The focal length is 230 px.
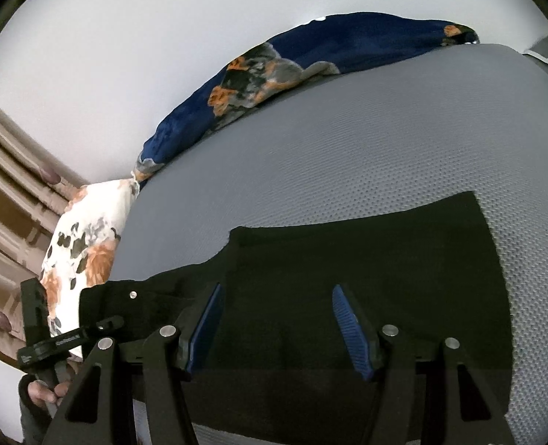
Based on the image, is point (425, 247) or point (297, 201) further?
point (297, 201)

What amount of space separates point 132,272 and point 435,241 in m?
0.538

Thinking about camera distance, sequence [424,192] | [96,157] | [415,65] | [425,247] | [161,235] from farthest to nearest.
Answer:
[96,157], [161,235], [415,65], [424,192], [425,247]

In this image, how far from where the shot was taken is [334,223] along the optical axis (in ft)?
0.729

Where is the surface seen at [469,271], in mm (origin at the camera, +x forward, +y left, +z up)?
(131, -159, -39)

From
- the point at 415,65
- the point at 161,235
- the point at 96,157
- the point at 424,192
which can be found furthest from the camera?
the point at 96,157

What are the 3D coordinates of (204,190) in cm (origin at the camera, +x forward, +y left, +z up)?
(40.7, 13.0, 6.0)

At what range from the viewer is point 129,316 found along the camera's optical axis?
244 mm

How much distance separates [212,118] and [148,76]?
256 mm

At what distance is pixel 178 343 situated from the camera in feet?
0.246

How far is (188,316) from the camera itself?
0.092 metres

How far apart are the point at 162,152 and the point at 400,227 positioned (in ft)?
1.973

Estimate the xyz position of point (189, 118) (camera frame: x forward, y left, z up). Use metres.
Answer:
(0.479, 0.203, 0.251)

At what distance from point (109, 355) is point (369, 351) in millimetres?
92

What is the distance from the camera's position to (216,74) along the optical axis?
0.429m

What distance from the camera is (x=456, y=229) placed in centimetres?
14.9

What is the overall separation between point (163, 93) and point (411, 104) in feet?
1.968

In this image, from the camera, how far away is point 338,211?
235 millimetres

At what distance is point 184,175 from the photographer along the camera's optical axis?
1.629 ft

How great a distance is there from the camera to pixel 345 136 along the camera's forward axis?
0.285 meters

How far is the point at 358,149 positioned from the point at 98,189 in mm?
846

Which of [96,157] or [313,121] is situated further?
[96,157]

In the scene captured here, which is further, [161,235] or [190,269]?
[161,235]
